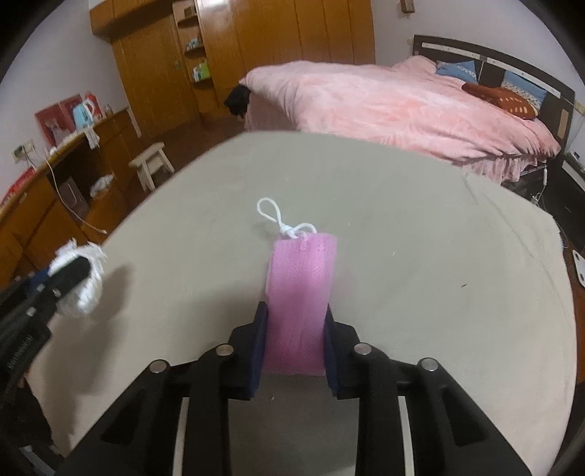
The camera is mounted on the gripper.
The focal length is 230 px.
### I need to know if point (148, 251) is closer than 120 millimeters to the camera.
no

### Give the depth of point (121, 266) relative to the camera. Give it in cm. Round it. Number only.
20

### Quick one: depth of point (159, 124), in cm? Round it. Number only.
258

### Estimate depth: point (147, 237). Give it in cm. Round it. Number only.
22

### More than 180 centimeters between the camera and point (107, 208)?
no

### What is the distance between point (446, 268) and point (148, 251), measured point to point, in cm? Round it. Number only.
28

